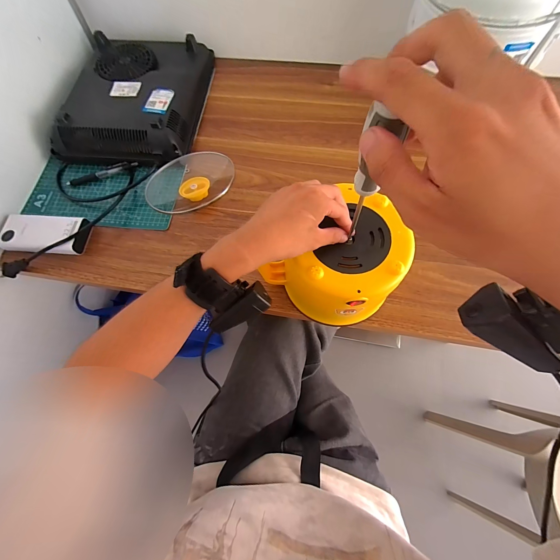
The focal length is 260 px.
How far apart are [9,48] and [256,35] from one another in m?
0.488

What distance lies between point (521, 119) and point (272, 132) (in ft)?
1.702

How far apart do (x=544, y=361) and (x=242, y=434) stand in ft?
1.369

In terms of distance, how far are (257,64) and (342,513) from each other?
89.2 cm

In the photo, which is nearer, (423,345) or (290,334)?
(290,334)

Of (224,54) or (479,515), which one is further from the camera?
(479,515)

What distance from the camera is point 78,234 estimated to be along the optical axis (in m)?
0.456

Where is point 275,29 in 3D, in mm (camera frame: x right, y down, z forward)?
(-10, -588, 609)

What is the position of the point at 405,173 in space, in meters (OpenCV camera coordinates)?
(0.066, -0.056, 0.136)

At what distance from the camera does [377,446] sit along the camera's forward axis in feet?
3.510

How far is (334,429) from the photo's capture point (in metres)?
0.466

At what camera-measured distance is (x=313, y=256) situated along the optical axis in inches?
12.22

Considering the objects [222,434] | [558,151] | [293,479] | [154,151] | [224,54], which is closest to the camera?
[558,151]

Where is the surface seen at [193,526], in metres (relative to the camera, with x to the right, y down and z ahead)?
(-0.082, 0.234, 0.246)

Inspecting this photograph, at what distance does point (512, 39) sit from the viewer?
1.192 feet

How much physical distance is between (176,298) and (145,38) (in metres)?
0.736

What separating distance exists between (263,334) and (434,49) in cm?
43.0

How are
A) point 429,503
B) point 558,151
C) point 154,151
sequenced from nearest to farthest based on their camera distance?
1. point 558,151
2. point 154,151
3. point 429,503

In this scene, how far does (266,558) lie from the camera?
25.5 cm

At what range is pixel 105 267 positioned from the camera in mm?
461

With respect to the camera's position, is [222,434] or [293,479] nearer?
[293,479]

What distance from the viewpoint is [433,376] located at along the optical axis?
1073 millimetres

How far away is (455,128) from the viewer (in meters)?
0.112
